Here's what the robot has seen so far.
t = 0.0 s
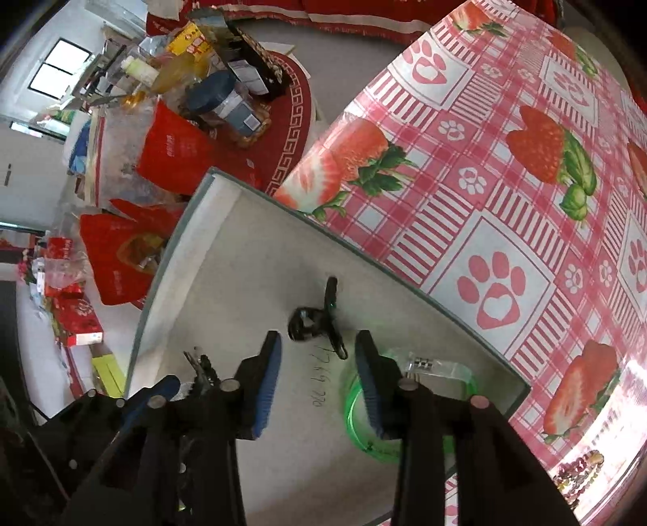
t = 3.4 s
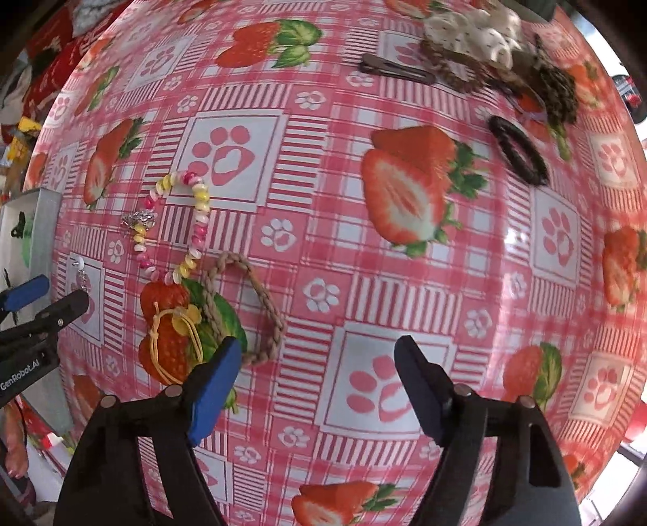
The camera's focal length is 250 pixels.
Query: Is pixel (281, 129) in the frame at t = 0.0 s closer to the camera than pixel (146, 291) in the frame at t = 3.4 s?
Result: No
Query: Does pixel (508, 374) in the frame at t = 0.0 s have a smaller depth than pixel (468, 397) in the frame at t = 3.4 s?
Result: No
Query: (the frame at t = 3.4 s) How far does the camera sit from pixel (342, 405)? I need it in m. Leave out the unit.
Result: 0.134
